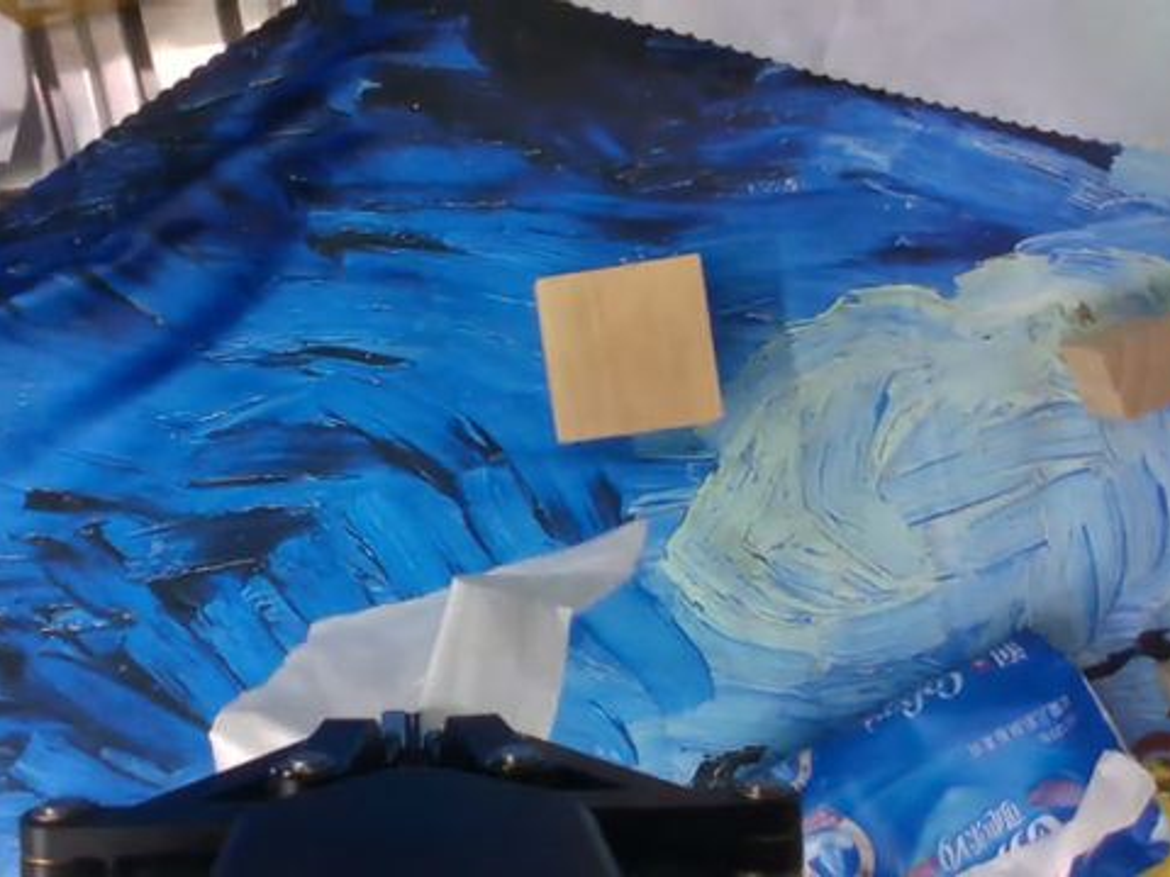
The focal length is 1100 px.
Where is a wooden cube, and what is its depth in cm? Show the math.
Pixel: (622, 315)
Edge pixels: (616, 269), (641, 433)
Size in pixels = √((641 − 616)² + (433 − 269)²) = 166 px
Actual size ≈ 5.9 cm
Distance = focal length × actual size ÷ size in pixels = 1100 × 5.9 ÷ 166 = 39.1 cm
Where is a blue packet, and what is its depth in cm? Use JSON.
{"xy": [951, 780], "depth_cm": 41.0}
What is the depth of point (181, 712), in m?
0.472
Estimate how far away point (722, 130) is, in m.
0.432
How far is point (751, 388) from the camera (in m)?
0.441
